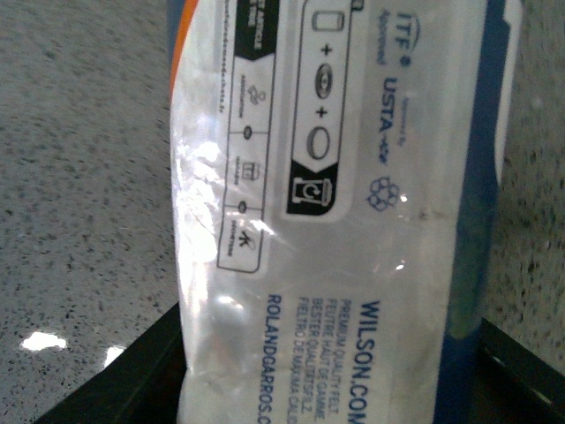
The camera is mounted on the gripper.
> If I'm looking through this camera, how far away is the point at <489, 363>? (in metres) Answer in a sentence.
Seen from the camera, the point at <489, 363> lies at a depth of 0.072 metres.
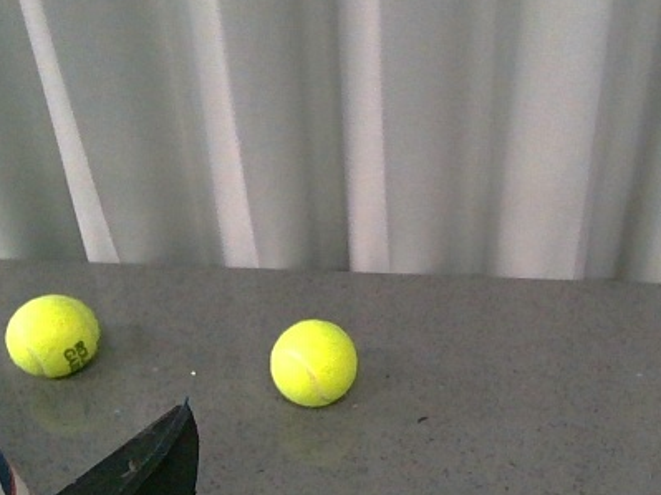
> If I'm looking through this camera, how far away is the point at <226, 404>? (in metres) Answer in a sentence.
Seen from the camera, the point at <226, 404> lies at a depth of 0.545 metres.
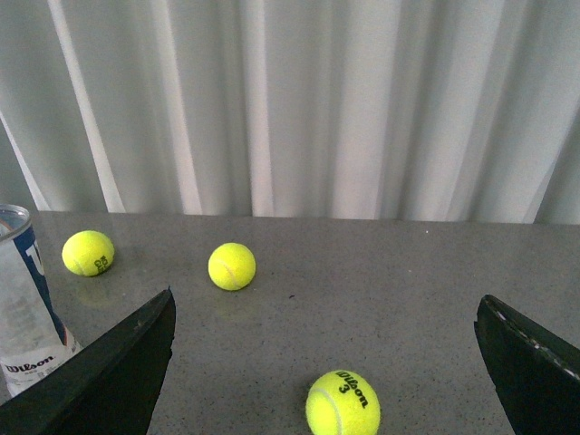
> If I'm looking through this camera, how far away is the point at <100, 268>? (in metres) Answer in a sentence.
Seen from the camera, the point at <100, 268> lies at a depth of 0.552 metres.
